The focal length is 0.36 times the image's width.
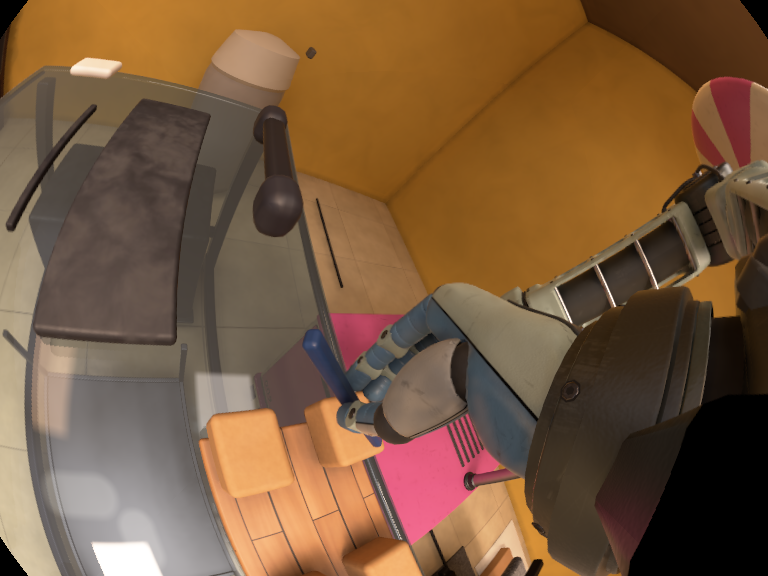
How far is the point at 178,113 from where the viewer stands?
0.370m

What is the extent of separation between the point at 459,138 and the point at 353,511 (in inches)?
95.50

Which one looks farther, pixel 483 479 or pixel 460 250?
pixel 460 250

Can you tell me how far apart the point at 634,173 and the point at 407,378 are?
6.376 ft

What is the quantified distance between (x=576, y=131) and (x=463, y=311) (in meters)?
2.073

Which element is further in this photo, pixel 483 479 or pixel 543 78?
pixel 543 78

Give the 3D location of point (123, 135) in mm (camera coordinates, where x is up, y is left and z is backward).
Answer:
(255, 435, -260)

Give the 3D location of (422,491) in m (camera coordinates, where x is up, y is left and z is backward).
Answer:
(-0.419, -0.079, -0.457)

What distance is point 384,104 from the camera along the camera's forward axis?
1.640 m

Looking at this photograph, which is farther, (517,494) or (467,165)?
(467,165)

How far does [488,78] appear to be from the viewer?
5.225ft

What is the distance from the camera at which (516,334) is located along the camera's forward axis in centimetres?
6.2

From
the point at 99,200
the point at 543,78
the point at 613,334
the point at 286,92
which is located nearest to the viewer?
the point at 613,334

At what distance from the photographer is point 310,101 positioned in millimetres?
1450

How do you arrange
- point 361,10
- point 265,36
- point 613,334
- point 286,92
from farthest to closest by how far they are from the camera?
1. point 286,92
2. point 361,10
3. point 265,36
4. point 613,334

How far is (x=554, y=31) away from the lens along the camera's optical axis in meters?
1.187

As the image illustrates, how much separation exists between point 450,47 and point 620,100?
1.231 meters

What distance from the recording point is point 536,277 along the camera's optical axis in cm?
156.0

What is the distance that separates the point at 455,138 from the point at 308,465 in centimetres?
241.8

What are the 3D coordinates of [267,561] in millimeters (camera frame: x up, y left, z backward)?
(-259, 110, -151)

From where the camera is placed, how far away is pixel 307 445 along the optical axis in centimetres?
26.0

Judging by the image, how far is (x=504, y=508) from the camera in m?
1.352

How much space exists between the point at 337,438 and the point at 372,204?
7.698 feet
